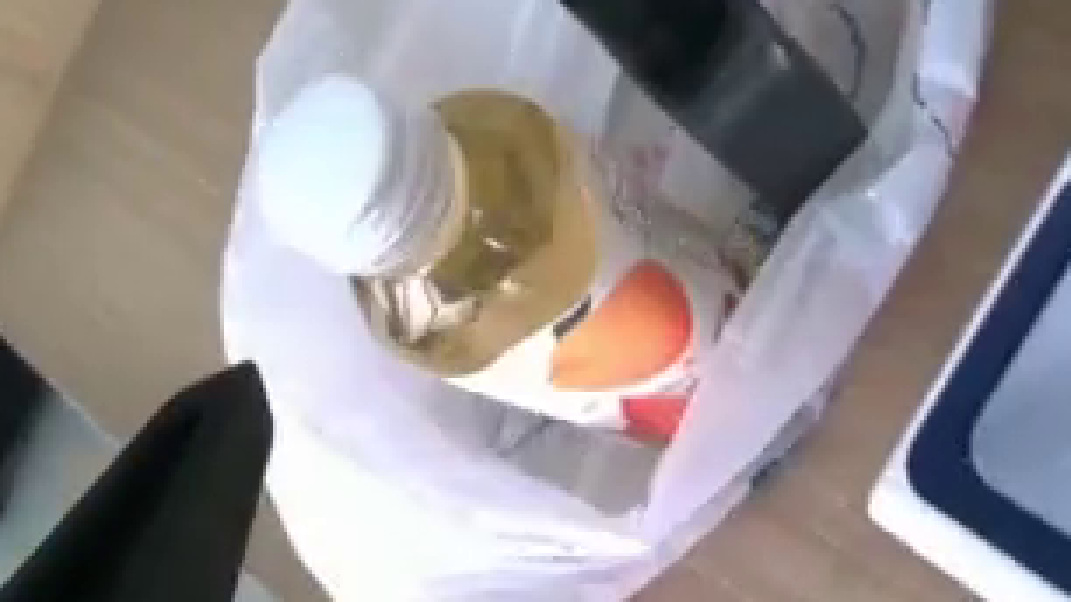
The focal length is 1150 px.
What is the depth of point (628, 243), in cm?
30.2
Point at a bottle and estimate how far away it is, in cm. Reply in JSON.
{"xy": [540, 292], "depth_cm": 27.9}
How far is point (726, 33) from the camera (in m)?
0.298
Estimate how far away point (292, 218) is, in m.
0.244
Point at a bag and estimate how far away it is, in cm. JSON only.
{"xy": [477, 519], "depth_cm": 33.2}
